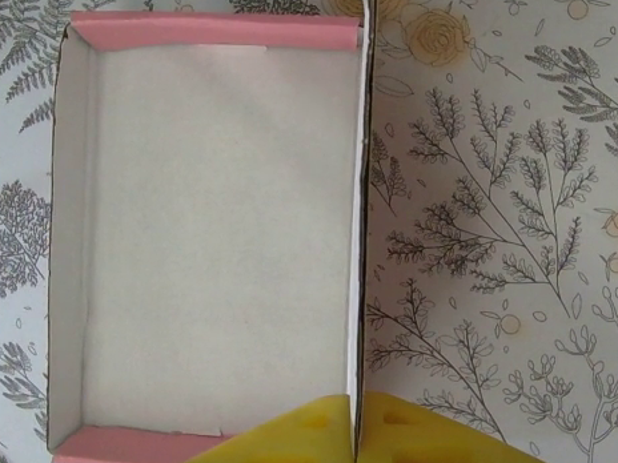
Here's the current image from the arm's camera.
Prompt: What's the range from the camera to the spot at pixel <557, 60>? Round it.
Response: 0.23 meters

Prompt: the camera and the spot at pixel <300, 319> more than 0.1 meters apart?
Response: Yes

Prompt: Straight-line distance, the spot at pixel <345, 334> to the spot at pixel <300, 319>? Round it.
Response: 0.02 meters

Prompt: So how far away from us is the spot at pixel <345, 334> in this picture? Round it.
Response: 0.25 meters

Prompt: Is the spot at pixel <297, 313> less than 0.1 meters out from the lens?
Response: No

Prompt: What's the camera depth reading for the spot at pixel <279, 374>? Round it.
Response: 0.25 meters

